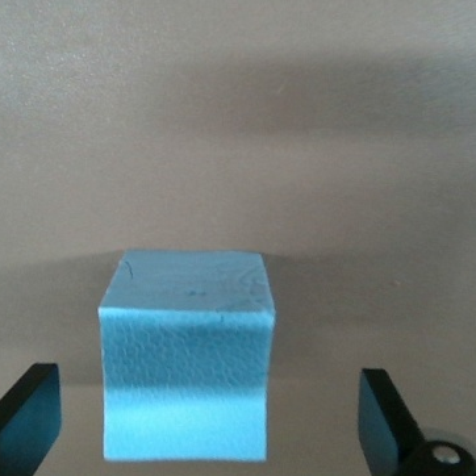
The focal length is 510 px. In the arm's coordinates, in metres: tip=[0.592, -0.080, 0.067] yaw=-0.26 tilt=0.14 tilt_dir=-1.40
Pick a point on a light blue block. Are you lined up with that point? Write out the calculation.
Light blue block: pixel (187, 372)
Where the gripper would land: (210, 383)
Offset right in the picture ≈ -0.007 m
Offset up in the picture ≈ 0.004 m
Picture right, in the arm's axes = (cos(yaw), sin(yaw)) = (cos(-0.26), sin(-0.26)) = (0.966, -0.257)
Picture up, in the arm's axes = (-sin(yaw), cos(yaw)) = (0.257, 0.966)
Move = offset right × picture right + offset up × picture up = -0.007 × (0.966, -0.257) + 0.004 × (0.257, 0.966) = (-0.006, 0.006) m
Target = tip + move = (0.592, -0.080) + (-0.006, 0.006) = (0.586, -0.074) m
Length of the move = √((-0.006)² + 0.006²) = 0.008 m
Lined up (within 0.02 m)? 0.008 < 0.02, so yes
